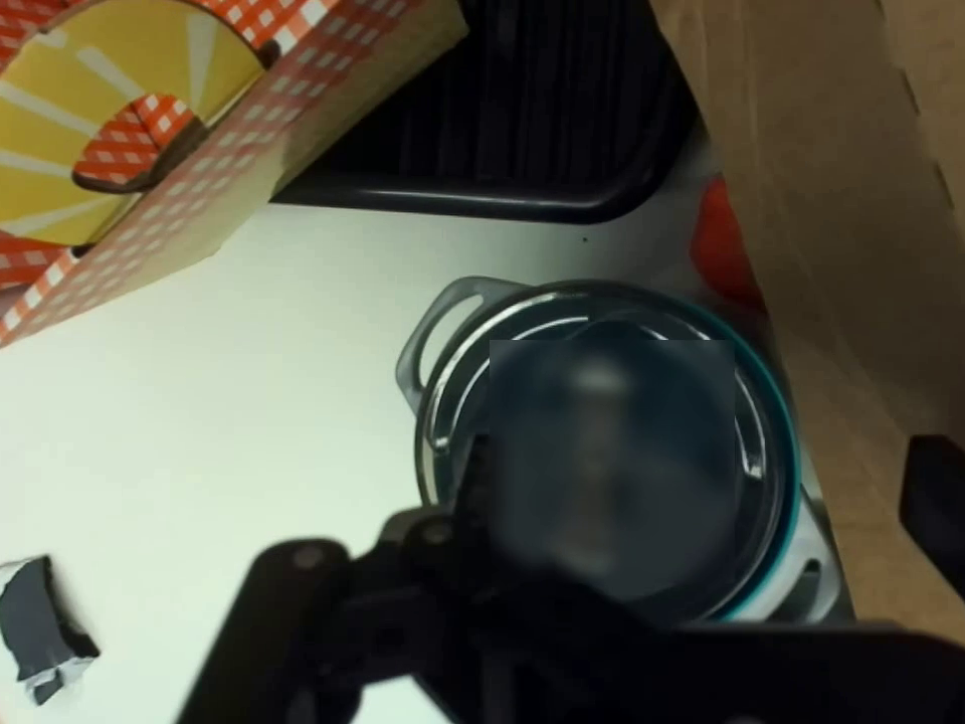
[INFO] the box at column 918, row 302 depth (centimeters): 17.0
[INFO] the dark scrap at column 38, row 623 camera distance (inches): 15.3
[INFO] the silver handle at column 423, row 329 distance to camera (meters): 0.233
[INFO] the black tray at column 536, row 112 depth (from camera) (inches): 11.1
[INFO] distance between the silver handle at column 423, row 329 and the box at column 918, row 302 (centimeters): 14.0
